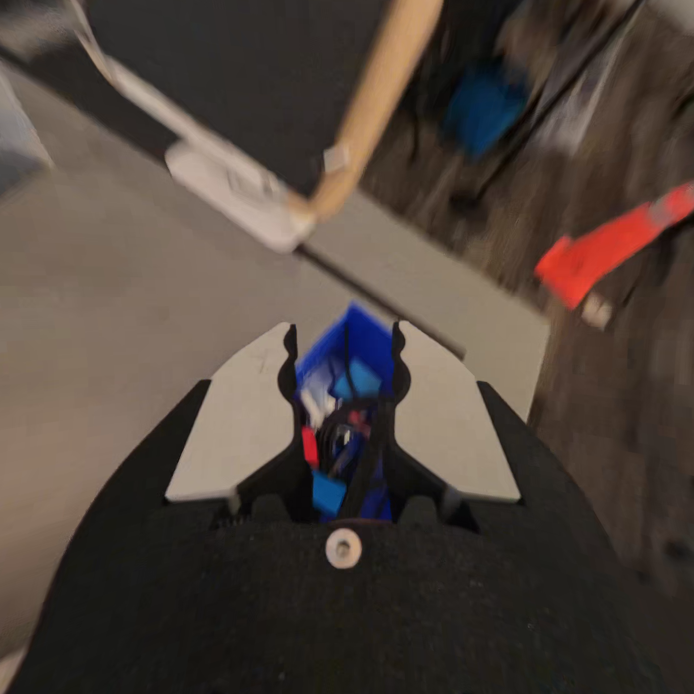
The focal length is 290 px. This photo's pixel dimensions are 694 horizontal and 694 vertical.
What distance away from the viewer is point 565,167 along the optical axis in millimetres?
1985

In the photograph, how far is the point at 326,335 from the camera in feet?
1.010

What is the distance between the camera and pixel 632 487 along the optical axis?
128.4 centimetres

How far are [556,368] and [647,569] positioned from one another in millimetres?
848

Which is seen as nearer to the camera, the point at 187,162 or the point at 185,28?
the point at 185,28

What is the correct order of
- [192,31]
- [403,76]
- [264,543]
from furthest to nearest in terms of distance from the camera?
[192,31] → [403,76] → [264,543]

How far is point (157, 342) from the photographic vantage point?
14.16 inches

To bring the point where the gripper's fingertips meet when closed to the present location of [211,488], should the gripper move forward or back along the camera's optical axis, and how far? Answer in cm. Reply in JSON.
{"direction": "back", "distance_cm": 8.2}

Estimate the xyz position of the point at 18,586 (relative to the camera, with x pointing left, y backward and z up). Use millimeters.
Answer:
(294, -261, -215)

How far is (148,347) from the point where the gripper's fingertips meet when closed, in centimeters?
32.2

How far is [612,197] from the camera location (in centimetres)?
201.4

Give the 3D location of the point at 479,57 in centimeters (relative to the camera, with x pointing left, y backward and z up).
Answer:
(-63.8, -140.2, 139.4)

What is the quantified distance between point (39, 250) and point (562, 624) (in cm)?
54.1

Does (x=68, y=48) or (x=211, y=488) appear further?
(x=68, y=48)

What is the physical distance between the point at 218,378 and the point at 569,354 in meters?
1.782

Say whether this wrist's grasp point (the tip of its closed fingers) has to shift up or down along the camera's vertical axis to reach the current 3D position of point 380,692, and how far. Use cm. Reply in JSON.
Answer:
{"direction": "down", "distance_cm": 5.3}

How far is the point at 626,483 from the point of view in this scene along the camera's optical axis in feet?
4.215

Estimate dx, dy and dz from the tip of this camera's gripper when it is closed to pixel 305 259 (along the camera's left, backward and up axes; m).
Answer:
(0.063, -0.310, 0.127)

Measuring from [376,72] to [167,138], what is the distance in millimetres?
383

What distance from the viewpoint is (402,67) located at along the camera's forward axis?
24.4 centimetres

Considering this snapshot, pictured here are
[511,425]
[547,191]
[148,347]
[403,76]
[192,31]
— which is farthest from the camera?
[547,191]

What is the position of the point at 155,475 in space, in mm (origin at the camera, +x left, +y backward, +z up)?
(42, -64, -28)

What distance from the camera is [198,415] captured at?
7.9 centimetres

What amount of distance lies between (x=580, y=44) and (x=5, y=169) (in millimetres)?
2334

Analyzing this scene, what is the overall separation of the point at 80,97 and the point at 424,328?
24.95 inches

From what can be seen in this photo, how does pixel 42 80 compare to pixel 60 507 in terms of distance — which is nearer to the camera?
pixel 60 507

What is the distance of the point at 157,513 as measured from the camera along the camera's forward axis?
57mm
